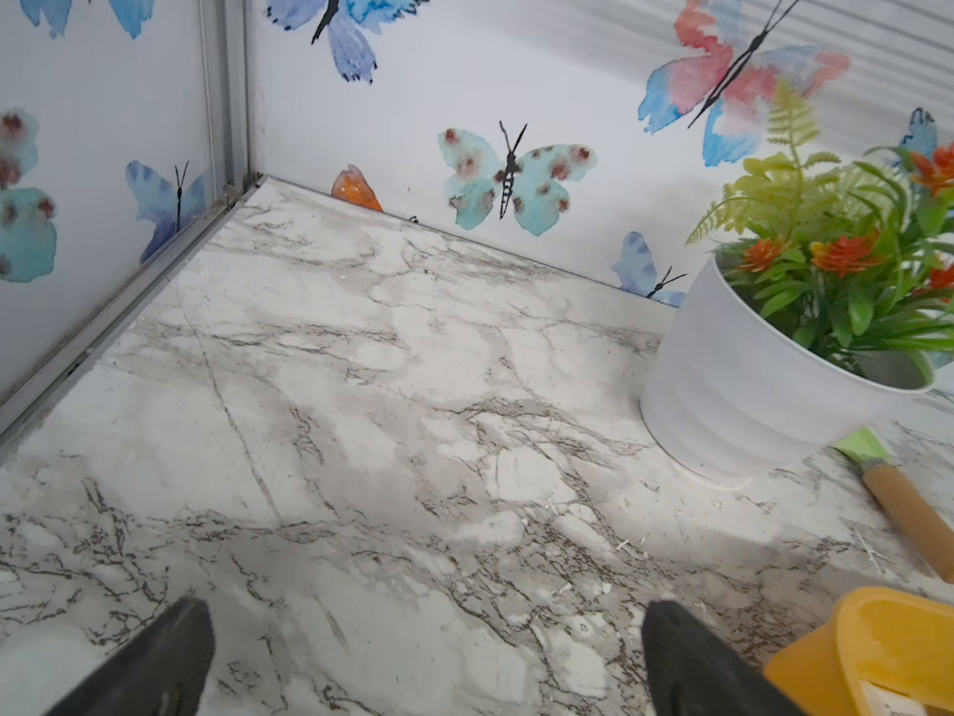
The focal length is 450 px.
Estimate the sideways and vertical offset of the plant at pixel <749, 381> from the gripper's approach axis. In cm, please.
18.6 centimeters to the right, 3.8 centimeters down

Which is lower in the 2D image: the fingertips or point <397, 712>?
Point <397, 712>

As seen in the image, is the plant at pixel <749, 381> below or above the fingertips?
Above

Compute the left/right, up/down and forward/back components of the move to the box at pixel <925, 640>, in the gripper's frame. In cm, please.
24.7 centimeters to the right, 12.6 centimeters down, 7.7 centimeters forward

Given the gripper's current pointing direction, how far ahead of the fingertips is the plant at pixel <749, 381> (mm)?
Approx. 164 millimeters

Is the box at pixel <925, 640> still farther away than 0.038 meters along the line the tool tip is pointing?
Yes

